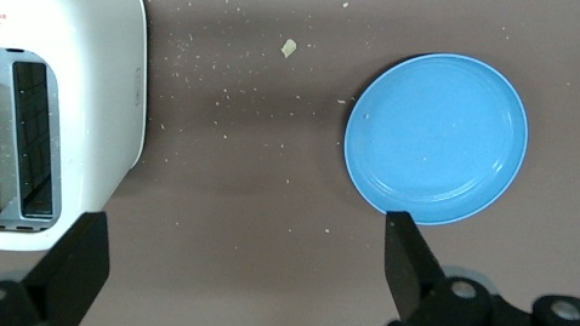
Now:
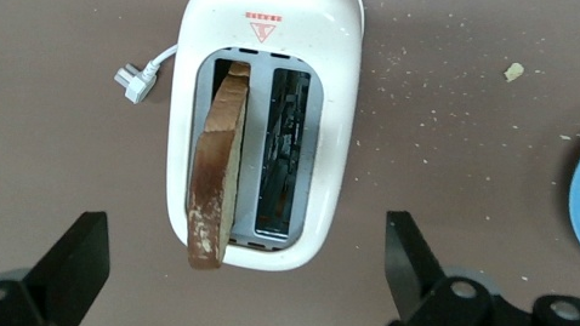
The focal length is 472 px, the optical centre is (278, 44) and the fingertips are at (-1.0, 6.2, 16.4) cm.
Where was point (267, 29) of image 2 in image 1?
out of view
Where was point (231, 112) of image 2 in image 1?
out of view
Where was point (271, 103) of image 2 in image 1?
[17, 95]
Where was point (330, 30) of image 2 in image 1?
[57, 24]
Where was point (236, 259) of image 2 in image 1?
out of view
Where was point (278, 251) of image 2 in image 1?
[43, 231]
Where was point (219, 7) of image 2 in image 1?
out of view
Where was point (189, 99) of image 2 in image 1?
out of view
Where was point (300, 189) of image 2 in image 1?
[54, 171]
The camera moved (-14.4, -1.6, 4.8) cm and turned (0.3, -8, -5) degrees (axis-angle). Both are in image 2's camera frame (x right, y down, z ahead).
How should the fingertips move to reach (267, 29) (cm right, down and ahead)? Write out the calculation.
Same point in image 1: out of view, so can't triangulate
Depth by eye ≈ 31.0 cm
Right of the camera = (x − centre x) × depth / focal length = (267 − 278) × 31.0 / 472 = -0.7 cm
Down from the camera = (y − centre y) × depth / focal length = (29 − 44) × 31.0 / 472 = -1.0 cm
Offset = (right, down, depth) − fingertips = (-0.7, -1.0, 31.0) − (-1.0, 6.2, 16.4) = (0.3, -7.2, 14.6) cm
Would the fingertips close on that exact spot? no
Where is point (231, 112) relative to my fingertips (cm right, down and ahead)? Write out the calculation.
Same point in image 1: out of view, so can't triangulate
Depth by eye ≈ 29.2 cm
Right of the camera = (x − centre x) × depth / focal length = (231 − 278) × 29.2 / 472 = -2.9 cm
Down from the camera = (y − centre y) × depth / focal length = (112 − 44) × 29.2 / 472 = 4.2 cm
Offset = (right, down, depth) − fingertips = (-2.9, 4.2, 29.2) − (-1.0, 6.2, 16.4) = (-1.9, -2.0, 12.8) cm
Would the fingertips close on that exact spot? no
